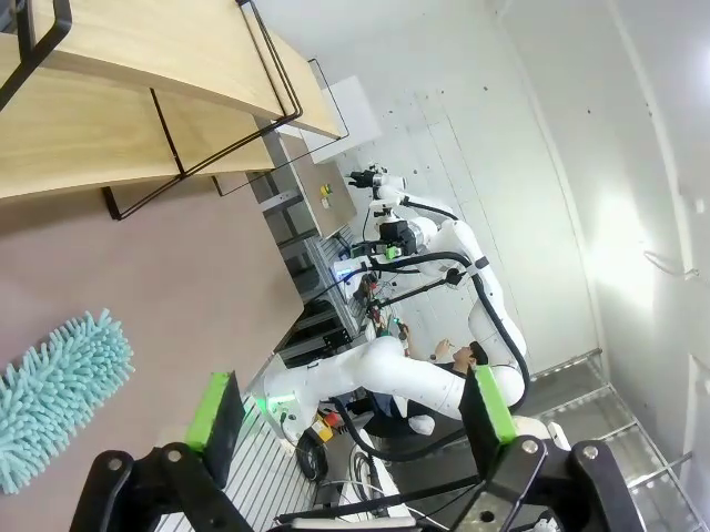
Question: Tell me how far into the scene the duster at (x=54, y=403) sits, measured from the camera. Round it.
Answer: 0.4 metres.

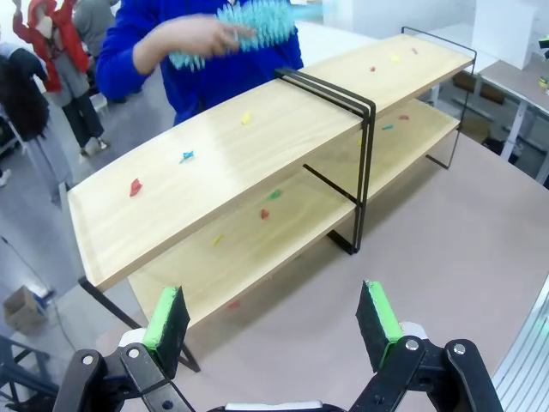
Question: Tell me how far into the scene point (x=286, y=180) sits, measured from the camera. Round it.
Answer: 0.6 metres.

